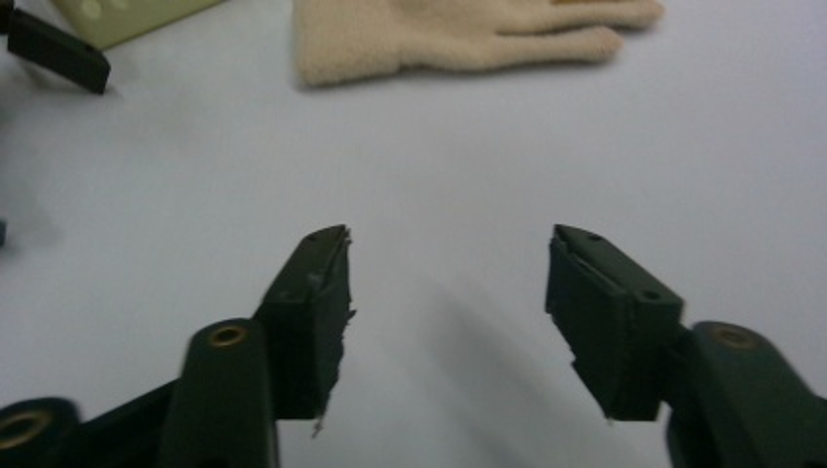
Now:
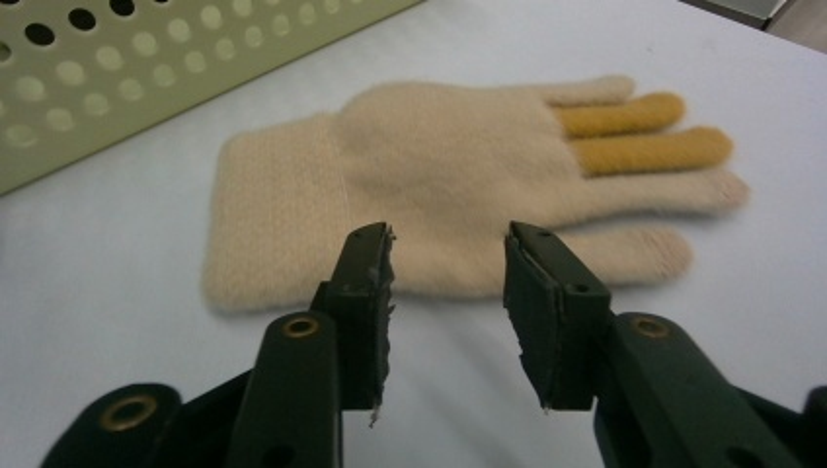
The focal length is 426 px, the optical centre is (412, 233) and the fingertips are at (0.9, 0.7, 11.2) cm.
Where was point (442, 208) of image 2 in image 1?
[455, 16]
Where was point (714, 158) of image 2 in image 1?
out of view
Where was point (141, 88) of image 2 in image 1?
out of view
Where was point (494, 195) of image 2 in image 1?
[490, 8]
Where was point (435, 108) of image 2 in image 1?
out of view
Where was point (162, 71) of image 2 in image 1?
out of view
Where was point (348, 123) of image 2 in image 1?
out of view
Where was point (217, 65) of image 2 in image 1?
out of view
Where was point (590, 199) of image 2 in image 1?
[555, 15]
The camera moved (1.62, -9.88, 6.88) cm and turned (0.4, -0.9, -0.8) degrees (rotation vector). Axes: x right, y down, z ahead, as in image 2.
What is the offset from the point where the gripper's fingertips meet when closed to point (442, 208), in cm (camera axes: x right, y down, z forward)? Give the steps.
In image 1: (455, 16)
Lens distortion: small
With the camera's turn undone = (455, 16) rotated by (-0.4, 0.9, 0.8) degrees = (465, 20)
Disparity in y = 20 - 208 = -188 px
Pixels from centre = 20 - 233 = -213 px
Depth = (focal length * move down - pixels from centre * move ahead) / disparity = (426 * (-9.88) - (-213) * 6.88) / (-188) = (-4208.88 - (-1465.44)) / (-188) = -2743.44 / (-188) = 14.6 cm
Right of the camera = (x - centre x) * depth / focal length = (442 - 412) * 14.6 / 426 = 1.0 cm
Down from the camera = (y - centre y) * depth / focal length = (208 - 233) * 14.6 / 426 = -0.9 cm
Offset = (right, down, depth) - fingertips = (1.0, -0.9, 14.6) - (0.9, 0.7, 11.2) = (0.1, -1.6, 3.4) cm
Would the fingertips close on that exact spot? no
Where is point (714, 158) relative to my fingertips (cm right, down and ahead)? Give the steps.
In image 1: out of view, so can't triangulate
Depth: about 16.0 cm
Right of the camera: about 11.5 cm
Down from the camera: about -2.8 cm
Offset = (right, down, depth) - fingertips = (11.5, -2.8, 16.0) - (0.9, 0.7, 11.2) = (10.6, -3.5, 4.8) cm
Would the fingertips close on that exact spot? no
